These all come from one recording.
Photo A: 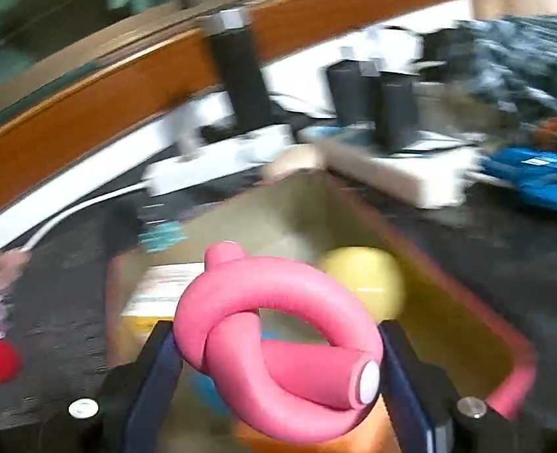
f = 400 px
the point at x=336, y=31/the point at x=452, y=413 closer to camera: point at x=452, y=413
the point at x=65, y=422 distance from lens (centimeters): 7
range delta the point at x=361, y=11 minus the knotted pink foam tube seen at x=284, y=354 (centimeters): 68
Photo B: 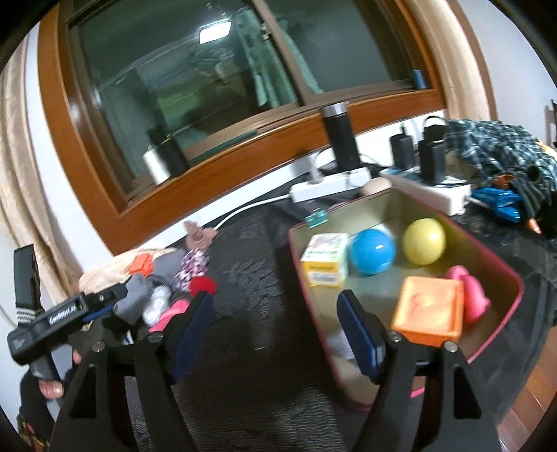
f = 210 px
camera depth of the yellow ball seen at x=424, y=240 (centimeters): 19
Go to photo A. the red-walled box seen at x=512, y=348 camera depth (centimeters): 15
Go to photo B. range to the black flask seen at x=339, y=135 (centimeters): 43
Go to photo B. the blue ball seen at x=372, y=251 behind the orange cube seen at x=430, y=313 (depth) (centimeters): 9
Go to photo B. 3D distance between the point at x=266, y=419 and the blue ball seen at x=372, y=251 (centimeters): 20
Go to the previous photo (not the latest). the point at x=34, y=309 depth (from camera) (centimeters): 38
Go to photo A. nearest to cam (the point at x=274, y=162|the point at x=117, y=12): point at x=274, y=162
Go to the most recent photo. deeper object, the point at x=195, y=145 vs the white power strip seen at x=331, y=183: point at x=195, y=145
